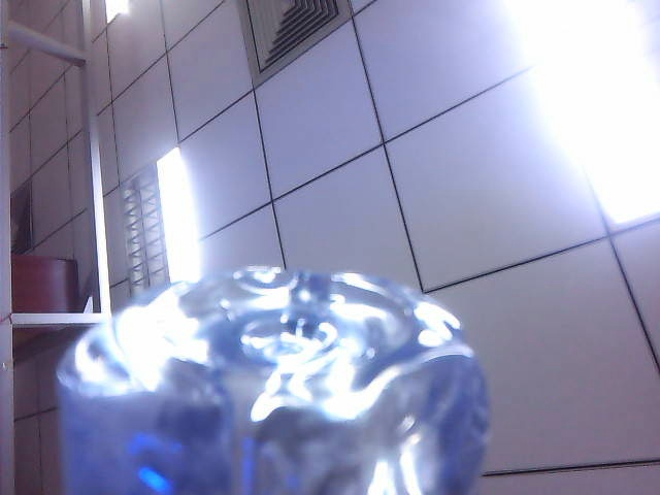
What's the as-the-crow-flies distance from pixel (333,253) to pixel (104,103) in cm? About 183 cm, straight-line.
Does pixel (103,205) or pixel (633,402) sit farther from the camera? Pixel (103,205), it's more distant.
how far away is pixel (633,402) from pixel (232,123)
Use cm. I'd say 170 cm.
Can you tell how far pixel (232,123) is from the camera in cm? Pixel (232,123) sits about 199 cm away.
